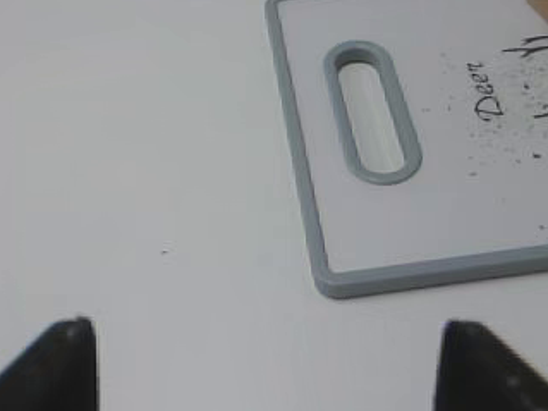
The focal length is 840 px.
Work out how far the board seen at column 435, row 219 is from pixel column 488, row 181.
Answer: 0.037m
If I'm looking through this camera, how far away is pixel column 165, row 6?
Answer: 0.554m
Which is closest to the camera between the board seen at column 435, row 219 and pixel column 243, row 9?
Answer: the board seen at column 435, row 219
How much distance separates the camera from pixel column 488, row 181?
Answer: 0.434m
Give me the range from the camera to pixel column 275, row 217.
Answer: 0.438m
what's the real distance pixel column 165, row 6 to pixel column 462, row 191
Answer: 0.243m
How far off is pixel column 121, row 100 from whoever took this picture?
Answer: 0.501m
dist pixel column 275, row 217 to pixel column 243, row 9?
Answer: 0.173m
